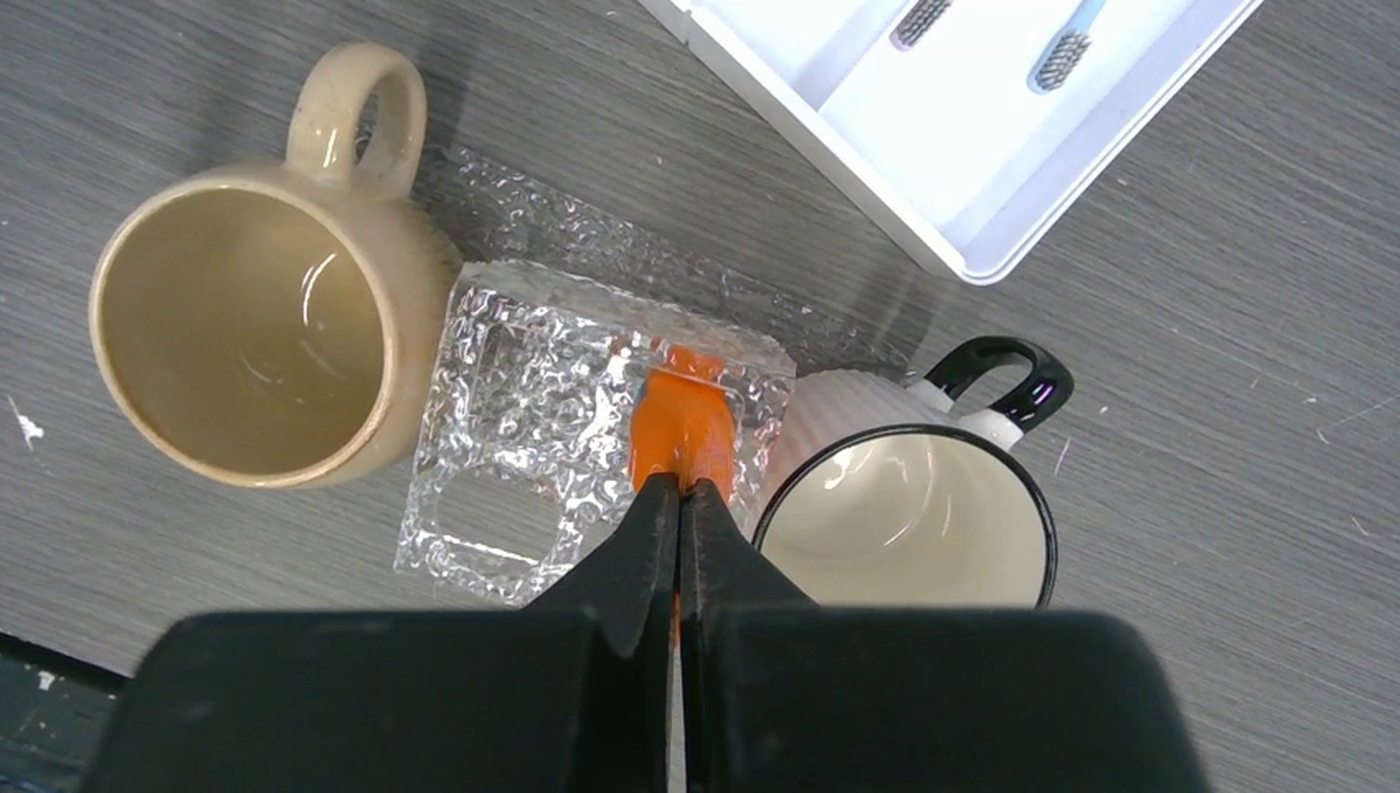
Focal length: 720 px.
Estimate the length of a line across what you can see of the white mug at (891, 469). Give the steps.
True span ≈ 7.2 cm
Edges: (768, 466), (1027, 474)
Span in the image = sqrt((1027 - 768)^2 + (474 - 466)^2) = 259 px
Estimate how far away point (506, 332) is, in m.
0.20
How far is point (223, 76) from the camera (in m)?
0.26
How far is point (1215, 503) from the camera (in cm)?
30.7
